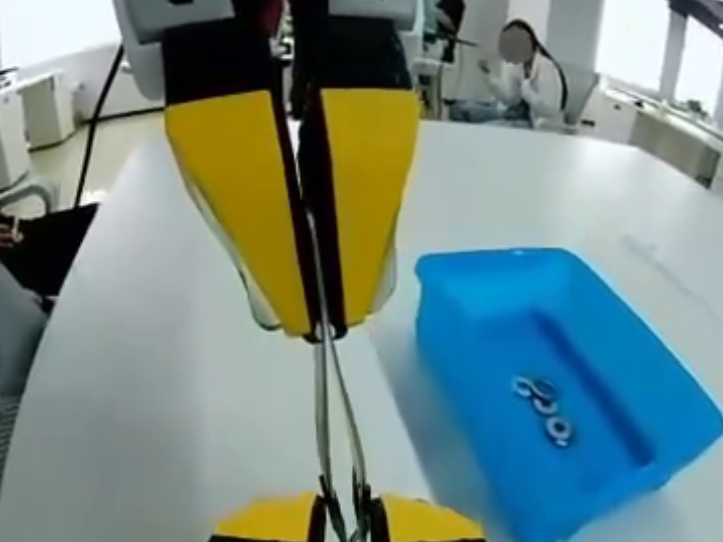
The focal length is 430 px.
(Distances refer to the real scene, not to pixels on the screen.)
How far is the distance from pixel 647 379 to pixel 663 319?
0.480 ft

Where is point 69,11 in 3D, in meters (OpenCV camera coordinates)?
(-2.847, -2.676, 2.907)

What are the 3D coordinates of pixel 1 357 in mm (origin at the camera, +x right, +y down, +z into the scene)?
(-243, 53, 207)

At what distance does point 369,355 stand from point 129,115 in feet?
15.000

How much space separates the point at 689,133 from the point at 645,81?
2.794 metres

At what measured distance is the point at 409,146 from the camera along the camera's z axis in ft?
0.266

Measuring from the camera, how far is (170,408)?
0.661 feet

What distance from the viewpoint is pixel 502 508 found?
6.62 inches

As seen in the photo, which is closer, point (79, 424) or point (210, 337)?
point (79, 424)

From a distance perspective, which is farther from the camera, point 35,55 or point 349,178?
point 35,55

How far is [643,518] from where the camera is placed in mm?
157

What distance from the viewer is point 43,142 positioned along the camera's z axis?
3040 mm

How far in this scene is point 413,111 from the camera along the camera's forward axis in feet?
0.268

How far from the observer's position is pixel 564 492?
171 millimetres

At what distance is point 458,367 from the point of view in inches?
8.17

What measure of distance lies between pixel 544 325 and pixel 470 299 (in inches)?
2.57

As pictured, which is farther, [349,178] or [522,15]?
[522,15]
